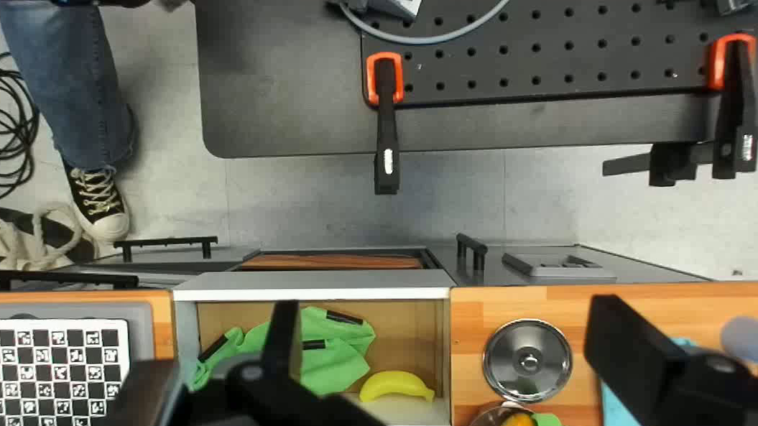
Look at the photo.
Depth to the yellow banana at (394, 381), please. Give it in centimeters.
70.0 centimeters
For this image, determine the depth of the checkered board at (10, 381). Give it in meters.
0.604 meters
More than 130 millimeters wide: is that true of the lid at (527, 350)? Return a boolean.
False
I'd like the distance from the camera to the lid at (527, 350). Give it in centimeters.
58.4 centimeters
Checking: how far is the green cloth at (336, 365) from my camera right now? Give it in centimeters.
67.5 centimeters
